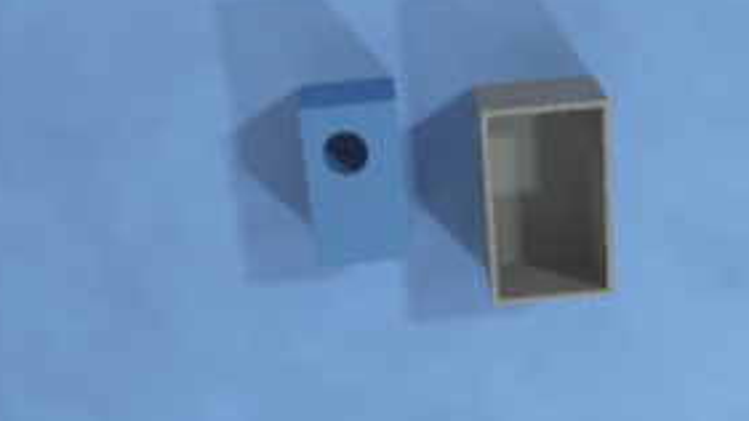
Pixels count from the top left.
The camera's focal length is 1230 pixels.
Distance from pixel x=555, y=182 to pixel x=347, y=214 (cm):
9.2 cm
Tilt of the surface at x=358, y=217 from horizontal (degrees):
0°
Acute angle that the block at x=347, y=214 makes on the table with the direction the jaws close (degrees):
85°
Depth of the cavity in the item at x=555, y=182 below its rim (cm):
3.7 cm
